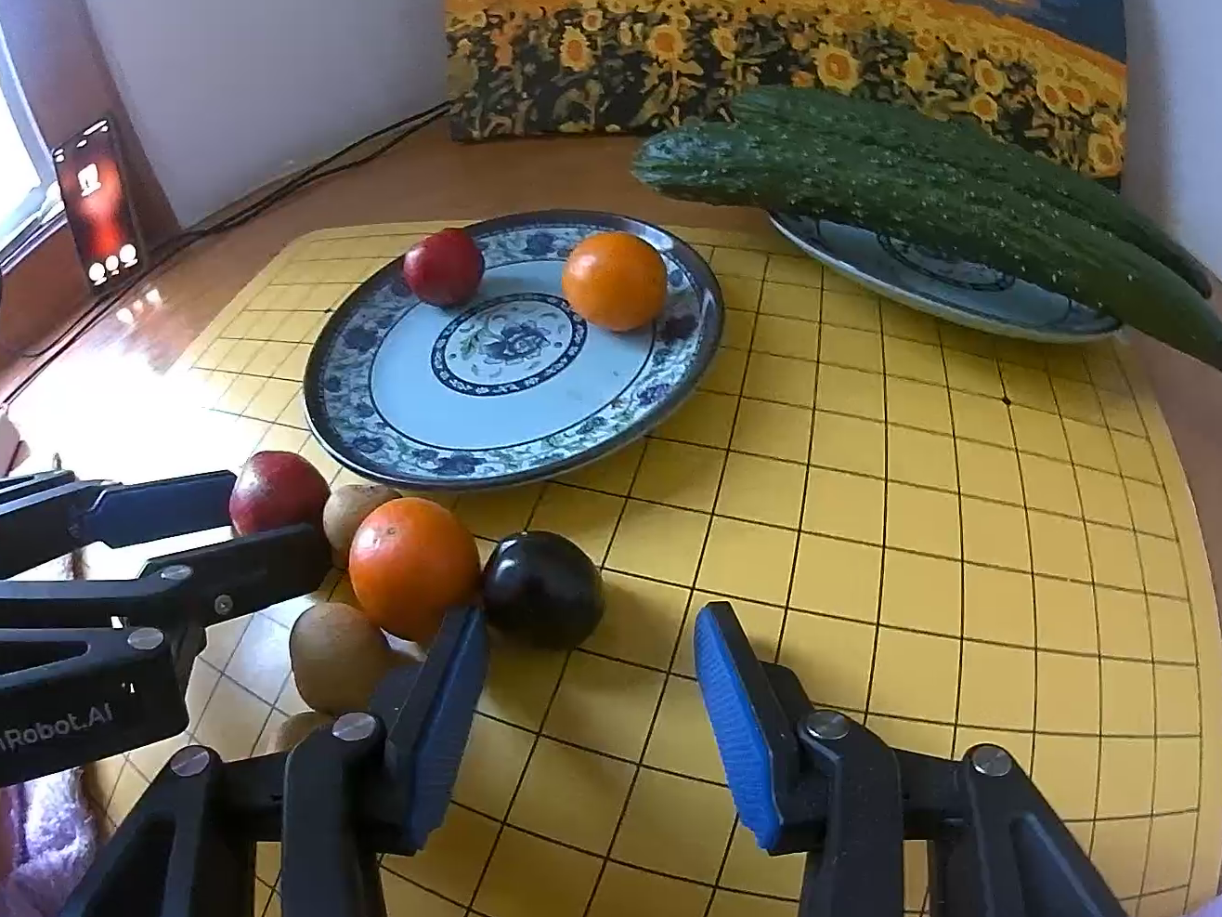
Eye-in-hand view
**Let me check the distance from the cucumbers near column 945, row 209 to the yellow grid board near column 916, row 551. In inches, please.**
Roughly 4.5 inches.

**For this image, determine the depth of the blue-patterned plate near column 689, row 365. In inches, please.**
Its depth is about 6.5 inches.

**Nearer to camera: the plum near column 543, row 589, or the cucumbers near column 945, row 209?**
The plum is closer.

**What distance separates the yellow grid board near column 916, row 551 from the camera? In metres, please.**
I'd say 0.133 metres.

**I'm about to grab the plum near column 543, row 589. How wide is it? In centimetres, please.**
About 2.7 centimetres.

